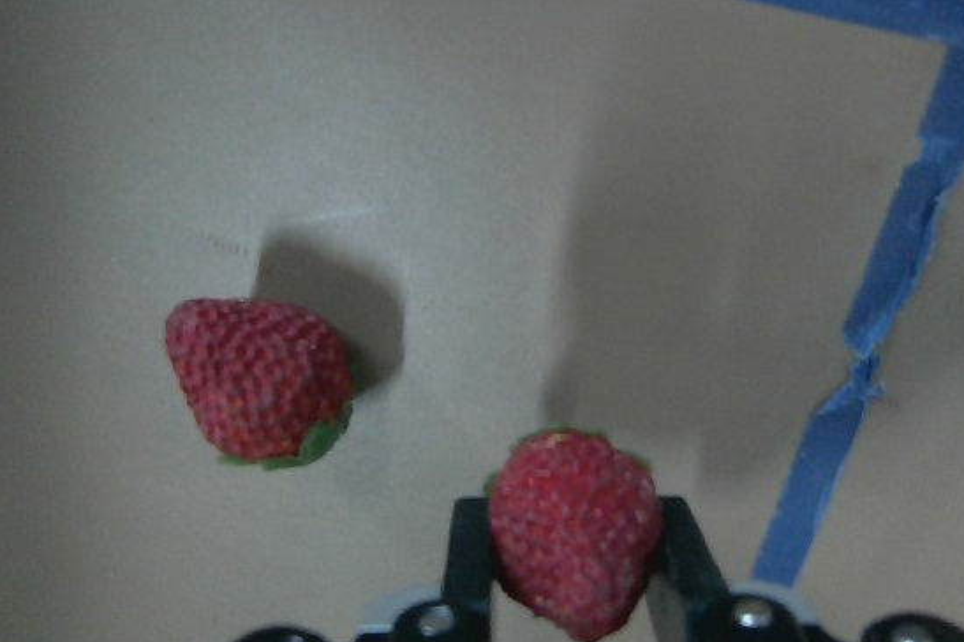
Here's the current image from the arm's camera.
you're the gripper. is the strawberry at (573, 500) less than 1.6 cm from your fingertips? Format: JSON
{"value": false}
